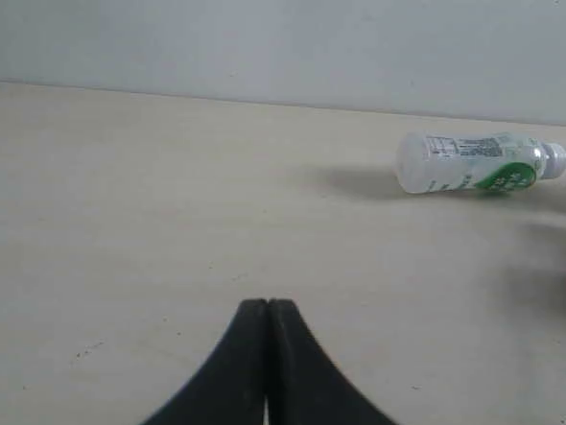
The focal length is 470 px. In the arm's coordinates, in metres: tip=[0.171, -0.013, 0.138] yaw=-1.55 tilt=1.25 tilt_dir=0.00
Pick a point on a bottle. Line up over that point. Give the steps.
Bottle: at (504, 162)
Where the gripper would land: below the image
Offset right in the image ≈ 0.248 m
Offset up in the image ≈ 0.331 m
Image right, in the arm's axes = (cos(yaw), sin(yaw)) = (cos(-1.55), sin(-1.55)) = (0.021, -1.000)
Image up, in the arm's axes = (-sin(yaw), cos(yaw)) = (1.000, 0.021)
Move = offset right × image right + offset up × image up = 0.248 × (0.021, -1.000) + 0.331 × (1.000, 0.021) = (0.336, -0.241) m
Goal = tip + move = (0.171, -0.013) + (0.336, -0.241) = (0.507, -0.254) m
Length of the move = √(0.336² + (-0.241)²) = 0.413 m
Lined up already (within 0.02 m)? 0.413 ≥ 0.02, so no
